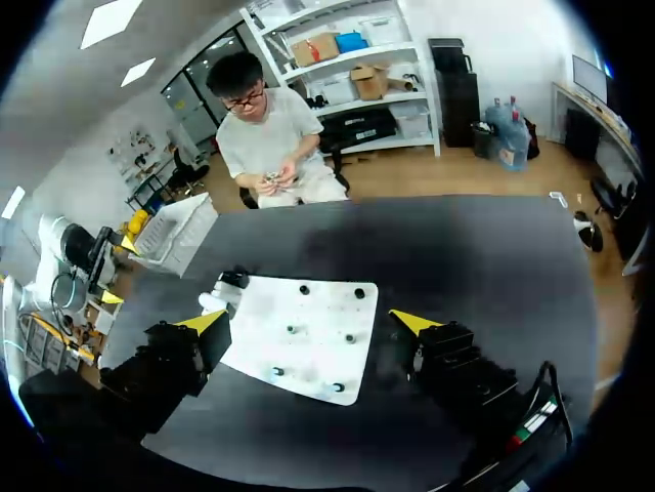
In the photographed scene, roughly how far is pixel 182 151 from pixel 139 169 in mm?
1151

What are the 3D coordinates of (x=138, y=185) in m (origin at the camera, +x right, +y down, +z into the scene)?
(-3.522, -1.078, 3.148)

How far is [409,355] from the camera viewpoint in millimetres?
79

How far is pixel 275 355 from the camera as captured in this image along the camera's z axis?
0.255 metres

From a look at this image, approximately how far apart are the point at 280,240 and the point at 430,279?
0.273 metres

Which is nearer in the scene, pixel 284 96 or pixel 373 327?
pixel 373 327

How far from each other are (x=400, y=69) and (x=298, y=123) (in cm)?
153.7

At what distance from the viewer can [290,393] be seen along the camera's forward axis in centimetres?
21.8

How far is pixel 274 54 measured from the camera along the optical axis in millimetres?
1412

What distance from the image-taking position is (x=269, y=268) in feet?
1.231

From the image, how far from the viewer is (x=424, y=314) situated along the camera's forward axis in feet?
0.741

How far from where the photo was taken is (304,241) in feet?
1.268

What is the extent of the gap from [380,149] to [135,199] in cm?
388.4

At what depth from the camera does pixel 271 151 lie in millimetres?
739

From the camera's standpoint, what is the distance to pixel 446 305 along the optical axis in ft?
0.721

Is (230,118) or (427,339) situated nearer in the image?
(427,339)

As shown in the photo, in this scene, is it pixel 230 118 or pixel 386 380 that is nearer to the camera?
pixel 386 380

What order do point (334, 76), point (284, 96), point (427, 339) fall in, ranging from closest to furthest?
point (427, 339)
point (284, 96)
point (334, 76)

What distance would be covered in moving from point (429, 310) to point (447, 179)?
1501mm

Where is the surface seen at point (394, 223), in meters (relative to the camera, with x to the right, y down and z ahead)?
(0.127, -0.025, 0.334)

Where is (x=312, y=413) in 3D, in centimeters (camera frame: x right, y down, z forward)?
(-0.4, 20.3, 19.2)

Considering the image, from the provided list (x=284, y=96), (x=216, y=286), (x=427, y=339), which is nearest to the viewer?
(x=427, y=339)

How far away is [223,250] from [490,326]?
1.681ft
